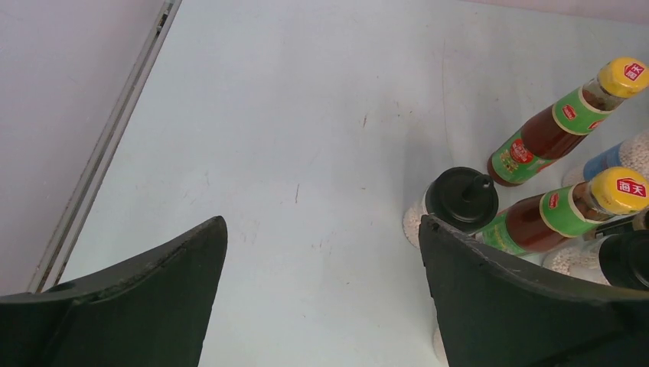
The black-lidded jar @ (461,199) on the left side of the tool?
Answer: no
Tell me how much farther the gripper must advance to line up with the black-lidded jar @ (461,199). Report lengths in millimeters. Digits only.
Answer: 96
